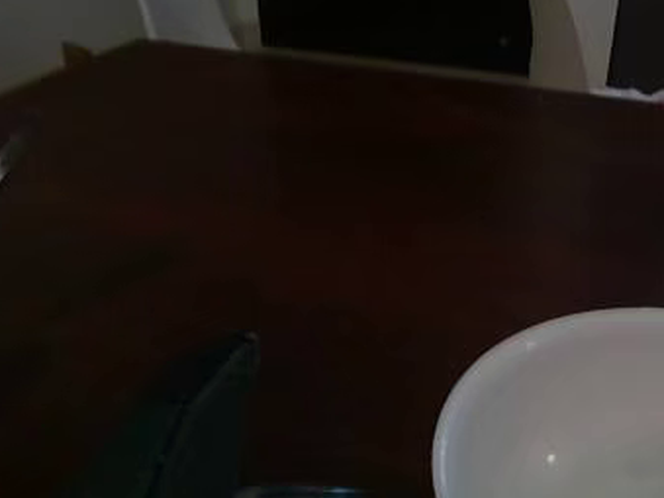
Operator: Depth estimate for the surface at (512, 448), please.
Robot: 235 mm
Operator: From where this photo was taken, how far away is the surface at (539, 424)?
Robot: 242 mm
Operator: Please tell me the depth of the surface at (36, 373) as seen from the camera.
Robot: 325 mm
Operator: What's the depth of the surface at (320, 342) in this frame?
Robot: 336 mm
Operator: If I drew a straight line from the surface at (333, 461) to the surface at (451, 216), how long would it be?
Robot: 200 mm
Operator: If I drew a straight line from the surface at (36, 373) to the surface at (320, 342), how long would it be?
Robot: 110 mm
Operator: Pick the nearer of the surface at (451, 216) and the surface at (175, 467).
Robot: The surface at (175, 467)
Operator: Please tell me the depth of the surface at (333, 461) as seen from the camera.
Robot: 272 mm
